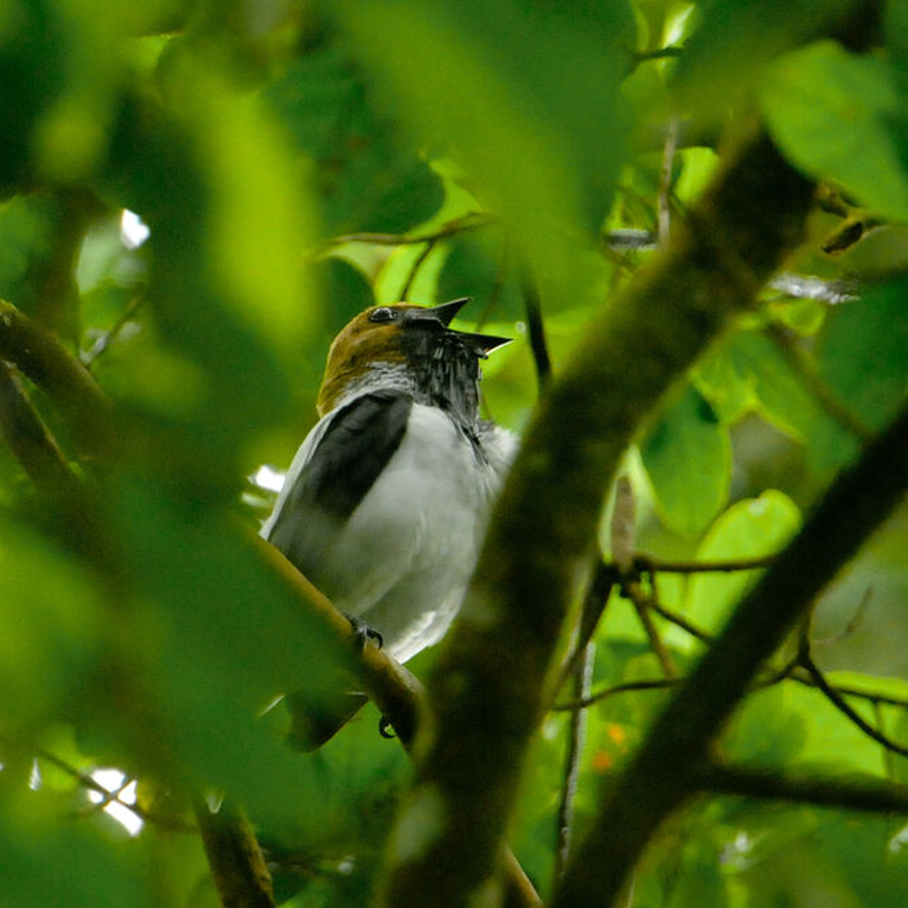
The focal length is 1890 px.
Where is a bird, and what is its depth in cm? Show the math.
Pixel: (395, 474)
Edges: (384, 649), (417, 304)
Size in the image = √((417 − 384)² + (649 − 304)²) = 347 px
Actual size ≈ 13.5 cm
Distance from the camera = focal length × actual size ÷ size in the image = 1890 × 13.5 ÷ 347 = 73.5 cm
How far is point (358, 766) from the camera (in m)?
0.569
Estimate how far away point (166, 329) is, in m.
0.317
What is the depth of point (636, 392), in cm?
52.0
